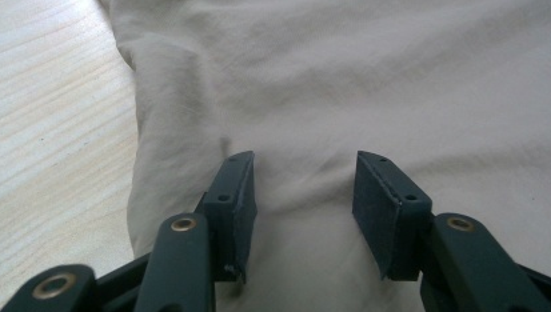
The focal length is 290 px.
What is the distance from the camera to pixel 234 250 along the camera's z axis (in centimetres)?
7.0

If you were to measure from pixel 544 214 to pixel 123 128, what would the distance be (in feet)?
0.54

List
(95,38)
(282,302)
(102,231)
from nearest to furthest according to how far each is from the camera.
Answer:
(282,302) < (102,231) < (95,38)

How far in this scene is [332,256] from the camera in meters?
0.09

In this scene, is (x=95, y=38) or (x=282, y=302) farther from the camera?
(x=95, y=38)

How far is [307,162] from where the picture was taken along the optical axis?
10.2 cm

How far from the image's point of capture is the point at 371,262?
0.09m

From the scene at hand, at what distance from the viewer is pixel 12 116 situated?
0.405 feet

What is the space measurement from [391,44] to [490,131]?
0.06m

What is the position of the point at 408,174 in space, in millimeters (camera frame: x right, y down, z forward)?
(48, 6, 103)

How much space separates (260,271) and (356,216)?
35 mm

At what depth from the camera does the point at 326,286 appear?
0.09 metres

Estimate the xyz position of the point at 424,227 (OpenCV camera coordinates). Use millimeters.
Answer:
(36, 17, 69)

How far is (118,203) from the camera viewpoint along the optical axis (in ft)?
0.35

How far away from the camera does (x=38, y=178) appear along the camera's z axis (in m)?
0.11

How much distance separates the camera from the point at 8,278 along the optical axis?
97 millimetres

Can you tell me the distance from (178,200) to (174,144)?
0.02 metres

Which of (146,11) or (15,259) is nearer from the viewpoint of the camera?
(15,259)

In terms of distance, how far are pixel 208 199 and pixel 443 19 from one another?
0.16 m

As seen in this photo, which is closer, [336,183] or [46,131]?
[336,183]

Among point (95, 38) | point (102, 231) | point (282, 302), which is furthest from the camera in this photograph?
point (95, 38)

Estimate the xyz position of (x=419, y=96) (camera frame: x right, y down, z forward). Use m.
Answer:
(0.065, -0.027, 0.129)

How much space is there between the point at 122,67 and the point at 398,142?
0.423 feet
